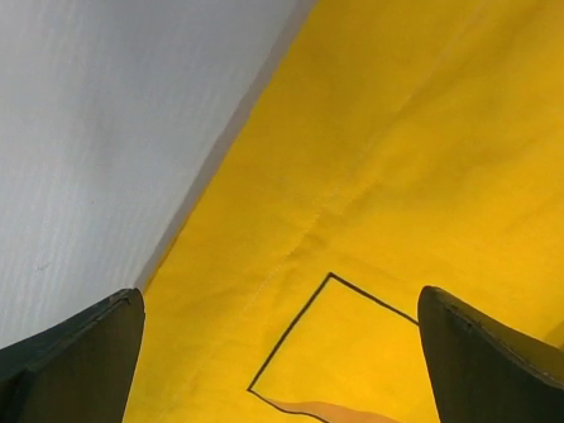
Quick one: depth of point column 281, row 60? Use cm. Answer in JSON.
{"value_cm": 15.8}
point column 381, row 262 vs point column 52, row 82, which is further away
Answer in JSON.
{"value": "point column 381, row 262"}
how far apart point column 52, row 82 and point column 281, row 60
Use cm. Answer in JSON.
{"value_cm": 7.5}
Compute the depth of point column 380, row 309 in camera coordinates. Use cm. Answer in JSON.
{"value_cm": 21.6}
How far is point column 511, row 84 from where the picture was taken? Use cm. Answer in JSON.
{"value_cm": 16.2}
